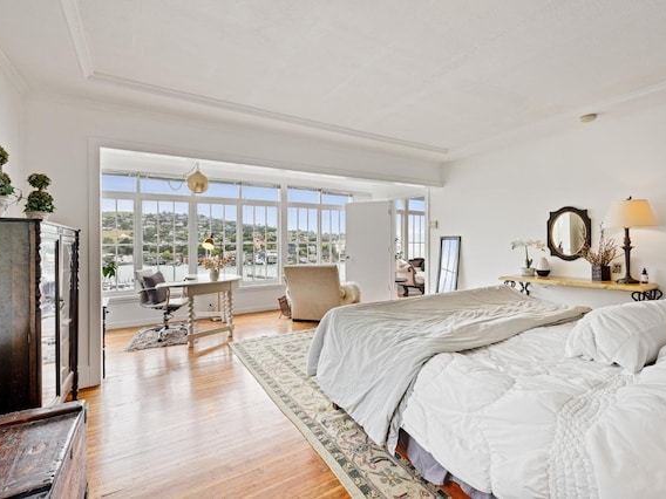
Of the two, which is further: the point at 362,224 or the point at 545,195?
the point at 362,224

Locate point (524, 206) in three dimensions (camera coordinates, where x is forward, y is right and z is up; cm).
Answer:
(418, 246, 55)

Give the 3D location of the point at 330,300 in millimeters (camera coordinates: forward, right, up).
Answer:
(4697, -36, -724)

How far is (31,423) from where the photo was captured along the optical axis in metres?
1.23

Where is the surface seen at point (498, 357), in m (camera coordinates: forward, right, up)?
(1.60, 0.81, -0.53)

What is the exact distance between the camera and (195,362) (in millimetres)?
3327

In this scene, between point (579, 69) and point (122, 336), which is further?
point (122, 336)

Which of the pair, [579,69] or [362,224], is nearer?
[579,69]

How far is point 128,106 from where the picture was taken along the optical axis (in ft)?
9.99

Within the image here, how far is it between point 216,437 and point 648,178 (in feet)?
14.3

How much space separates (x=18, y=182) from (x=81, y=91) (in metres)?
0.87

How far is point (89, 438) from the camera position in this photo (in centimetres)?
209

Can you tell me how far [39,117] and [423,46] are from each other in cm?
305

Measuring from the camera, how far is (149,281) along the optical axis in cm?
415

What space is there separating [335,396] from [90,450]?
4.79 ft

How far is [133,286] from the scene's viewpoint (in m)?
4.94

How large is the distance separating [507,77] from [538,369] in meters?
2.29

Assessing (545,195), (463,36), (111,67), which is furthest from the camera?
(545,195)

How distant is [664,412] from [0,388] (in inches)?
93.4

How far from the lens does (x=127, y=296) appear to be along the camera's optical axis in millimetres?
4740

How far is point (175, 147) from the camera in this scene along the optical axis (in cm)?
328

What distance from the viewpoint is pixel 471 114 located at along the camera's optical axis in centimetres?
338

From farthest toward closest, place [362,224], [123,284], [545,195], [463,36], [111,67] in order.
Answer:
1. [362,224]
2. [123,284]
3. [545,195]
4. [111,67]
5. [463,36]
